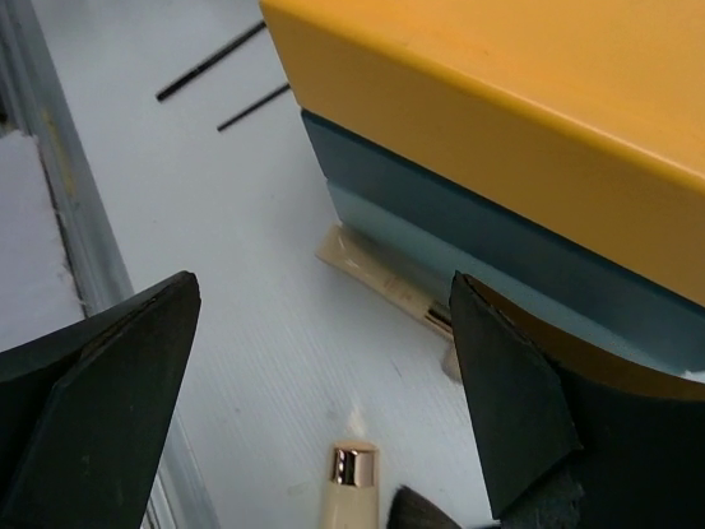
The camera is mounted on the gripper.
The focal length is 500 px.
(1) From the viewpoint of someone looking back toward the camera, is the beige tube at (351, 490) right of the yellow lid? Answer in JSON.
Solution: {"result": "yes"}
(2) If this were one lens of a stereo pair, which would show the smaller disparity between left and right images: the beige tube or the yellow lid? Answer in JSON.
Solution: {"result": "the beige tube"}
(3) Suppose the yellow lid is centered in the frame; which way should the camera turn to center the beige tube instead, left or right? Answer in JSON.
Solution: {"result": "left"}
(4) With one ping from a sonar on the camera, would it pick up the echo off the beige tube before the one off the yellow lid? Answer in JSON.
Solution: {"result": "no"}
